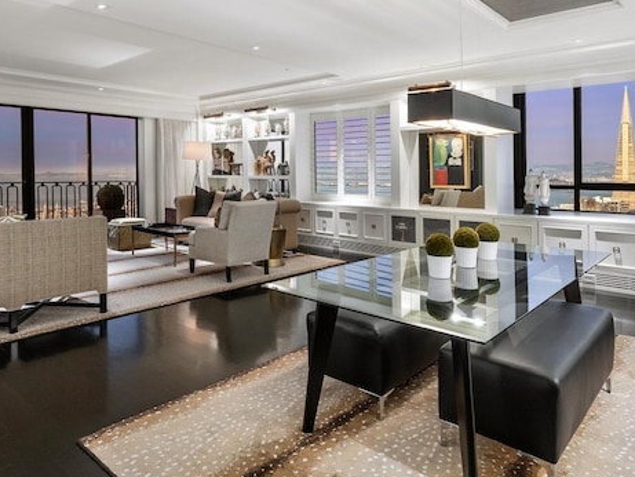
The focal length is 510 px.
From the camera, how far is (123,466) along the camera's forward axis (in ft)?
6.67

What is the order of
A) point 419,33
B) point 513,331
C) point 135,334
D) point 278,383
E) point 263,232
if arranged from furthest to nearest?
point 263,232 → point 419,33 → point 135,334 → point 278,383 → point 513,331

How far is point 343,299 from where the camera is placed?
7.52 feet

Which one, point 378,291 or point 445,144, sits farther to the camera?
point 445,144

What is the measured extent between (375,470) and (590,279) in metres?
4.38

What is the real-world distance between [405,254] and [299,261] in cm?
326

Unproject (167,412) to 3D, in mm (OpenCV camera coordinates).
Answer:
(-760, 880, 2515)

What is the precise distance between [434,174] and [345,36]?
3.13 meters

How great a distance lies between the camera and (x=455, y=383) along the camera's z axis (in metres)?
1.95

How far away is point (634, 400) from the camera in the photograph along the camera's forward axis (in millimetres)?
2777

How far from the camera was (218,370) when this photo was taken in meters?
3.10

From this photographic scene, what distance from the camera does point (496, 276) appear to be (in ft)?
9.22

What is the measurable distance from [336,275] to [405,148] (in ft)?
15.8

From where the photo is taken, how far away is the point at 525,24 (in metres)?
4.51

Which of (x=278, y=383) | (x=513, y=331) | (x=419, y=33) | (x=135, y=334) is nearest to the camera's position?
(x=513, y=331)

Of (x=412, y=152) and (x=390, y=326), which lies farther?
(x=412, y=152)

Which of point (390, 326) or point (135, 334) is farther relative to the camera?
point (135, 334)

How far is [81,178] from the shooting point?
8.86 m

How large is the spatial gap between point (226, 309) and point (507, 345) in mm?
2711

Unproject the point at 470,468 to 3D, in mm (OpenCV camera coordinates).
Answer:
(533, 806, 1825)

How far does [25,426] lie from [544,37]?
5171mm

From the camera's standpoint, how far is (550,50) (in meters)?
5.31

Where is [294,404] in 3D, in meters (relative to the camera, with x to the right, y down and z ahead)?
(-0.13, 0.86, 2.64)
